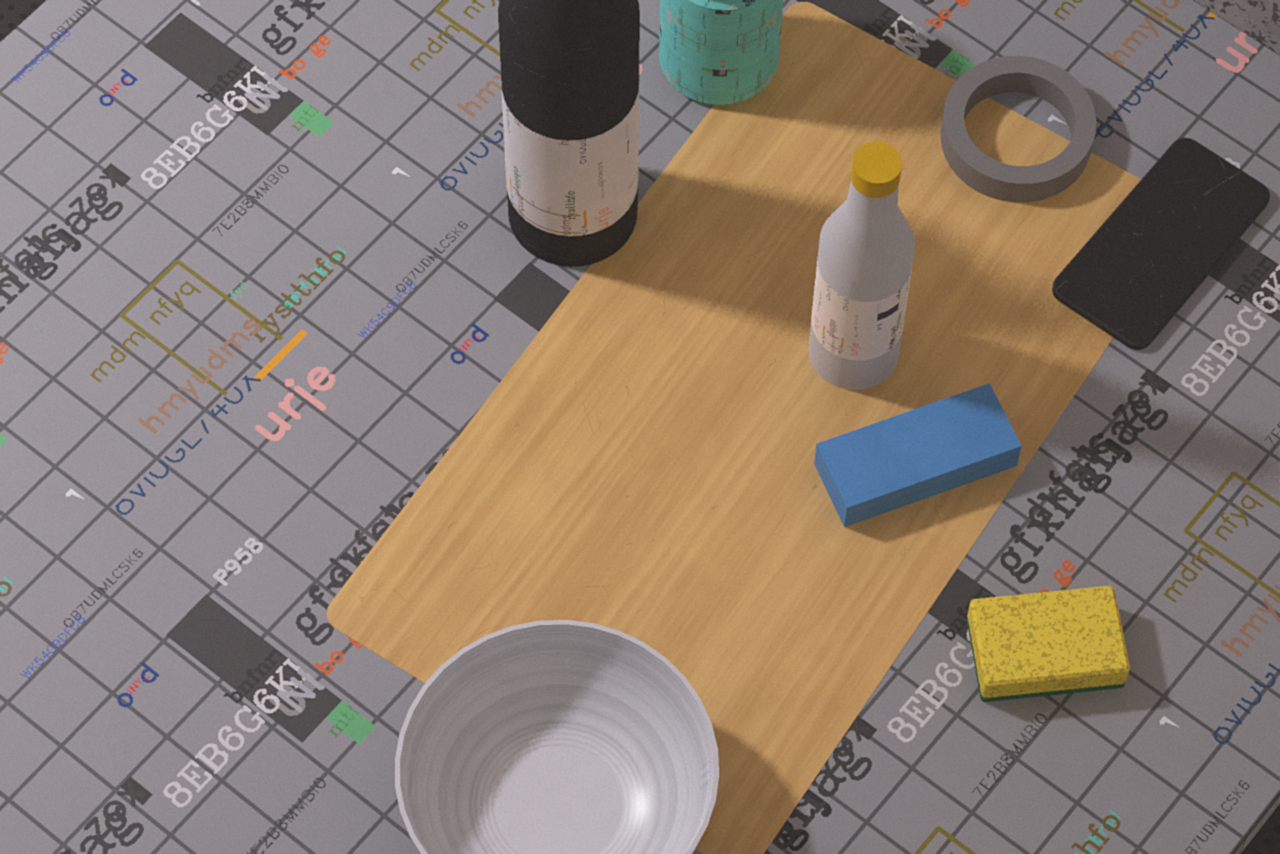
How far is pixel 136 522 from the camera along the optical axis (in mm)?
2208

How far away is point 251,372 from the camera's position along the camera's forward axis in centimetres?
226.0

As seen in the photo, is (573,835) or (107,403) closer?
(573,835)

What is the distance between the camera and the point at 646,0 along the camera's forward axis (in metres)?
2.40

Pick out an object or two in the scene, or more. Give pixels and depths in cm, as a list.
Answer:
- bottle [863,276]: 213.2 cm
- sponge [1047,643]: 214.0 cm

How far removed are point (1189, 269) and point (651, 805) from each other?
0.53 metres

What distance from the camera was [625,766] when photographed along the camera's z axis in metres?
2.12

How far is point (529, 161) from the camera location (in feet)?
7.22

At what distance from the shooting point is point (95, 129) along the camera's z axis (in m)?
2.35

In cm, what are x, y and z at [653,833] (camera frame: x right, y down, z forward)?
(0.8, 24.9, 209.5)

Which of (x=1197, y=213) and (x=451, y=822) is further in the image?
(x=1197, y=213)

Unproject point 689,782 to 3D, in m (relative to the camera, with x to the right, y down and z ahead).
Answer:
(0.030, 0.217, 2.093)

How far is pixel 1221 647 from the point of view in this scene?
85.47 inches

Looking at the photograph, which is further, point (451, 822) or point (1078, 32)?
point (1078, 32)

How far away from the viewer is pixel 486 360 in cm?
226.6

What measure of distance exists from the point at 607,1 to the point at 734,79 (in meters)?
0.26

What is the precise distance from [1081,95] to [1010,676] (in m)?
0.44

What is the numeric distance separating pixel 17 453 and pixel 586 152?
0.42 meters
